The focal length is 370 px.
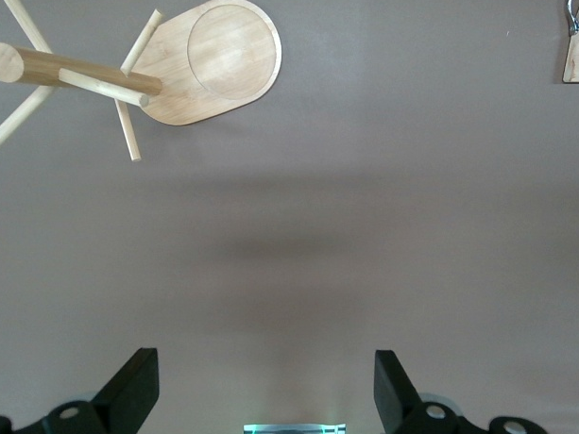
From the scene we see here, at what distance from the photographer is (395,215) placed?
1.876ft

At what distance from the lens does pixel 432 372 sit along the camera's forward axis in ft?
2.167

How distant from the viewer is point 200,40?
49.0 centimetres

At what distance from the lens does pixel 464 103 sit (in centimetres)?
52.2

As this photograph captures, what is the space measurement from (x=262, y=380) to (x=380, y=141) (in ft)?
1.534

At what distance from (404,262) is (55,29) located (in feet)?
2.004

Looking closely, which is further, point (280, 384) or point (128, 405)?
point (280, 384)

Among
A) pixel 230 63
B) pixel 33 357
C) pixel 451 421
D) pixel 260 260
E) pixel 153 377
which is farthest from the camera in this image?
pixel 33 357

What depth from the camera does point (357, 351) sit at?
64.6 cm

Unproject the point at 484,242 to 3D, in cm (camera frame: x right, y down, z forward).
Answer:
(31.4, 4.0, 58.5)

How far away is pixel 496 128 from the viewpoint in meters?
0.532

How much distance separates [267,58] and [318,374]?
20.99 inches

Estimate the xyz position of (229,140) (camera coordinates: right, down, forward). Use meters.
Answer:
(-0.089, -0.113, 0.538)

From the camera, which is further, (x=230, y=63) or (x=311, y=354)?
(x=311, y=354)

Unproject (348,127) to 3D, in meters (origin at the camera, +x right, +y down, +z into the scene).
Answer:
(0.085, -0.130, 0.532)

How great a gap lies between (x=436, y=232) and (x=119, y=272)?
51.9 cm

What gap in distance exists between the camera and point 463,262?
1.955 feet

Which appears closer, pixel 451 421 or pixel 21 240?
pixel 451 421

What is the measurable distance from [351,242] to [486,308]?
0.269 metres

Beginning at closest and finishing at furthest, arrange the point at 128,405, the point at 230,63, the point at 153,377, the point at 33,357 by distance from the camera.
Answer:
1. the point at 128,405
2. the point at 153,377
3. the point at 230,63
4. the point at 33,357

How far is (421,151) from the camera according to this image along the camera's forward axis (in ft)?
1.779

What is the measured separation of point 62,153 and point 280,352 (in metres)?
0.475

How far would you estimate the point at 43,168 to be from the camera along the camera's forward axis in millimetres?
550
